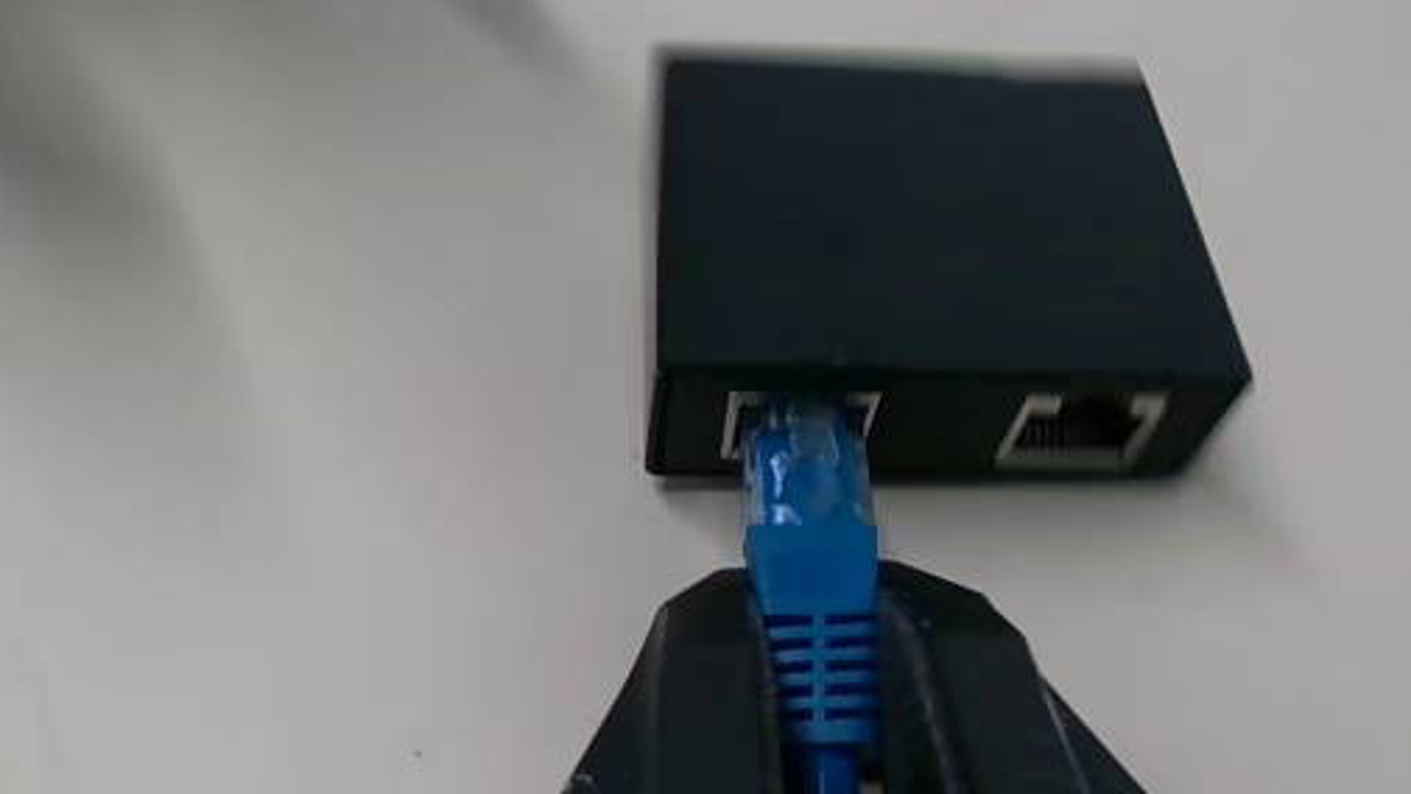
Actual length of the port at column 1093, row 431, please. 1.4 cm
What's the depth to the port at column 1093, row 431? 10.5 cm
